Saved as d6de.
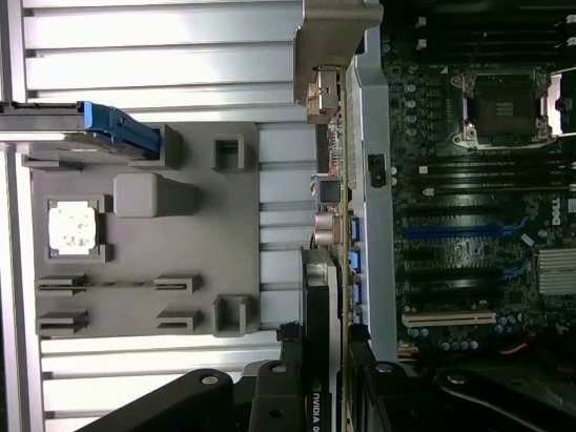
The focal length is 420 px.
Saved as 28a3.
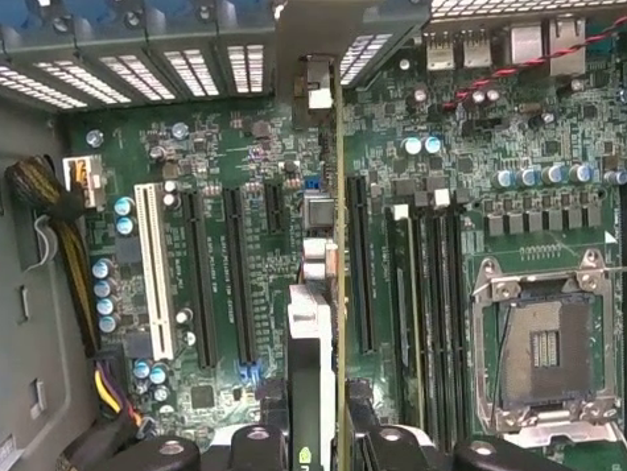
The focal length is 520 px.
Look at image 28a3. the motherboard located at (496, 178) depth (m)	0.265
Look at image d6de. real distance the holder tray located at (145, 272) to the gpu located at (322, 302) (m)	0.312
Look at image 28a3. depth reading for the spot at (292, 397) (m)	0.132
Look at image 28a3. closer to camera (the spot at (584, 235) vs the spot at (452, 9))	spot at (452, 9)
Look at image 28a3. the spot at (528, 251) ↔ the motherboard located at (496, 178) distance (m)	0.044
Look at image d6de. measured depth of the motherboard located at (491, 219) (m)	0.392
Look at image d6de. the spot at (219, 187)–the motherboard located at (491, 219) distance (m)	0.266
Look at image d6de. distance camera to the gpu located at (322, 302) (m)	0.140
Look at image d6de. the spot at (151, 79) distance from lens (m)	0.414
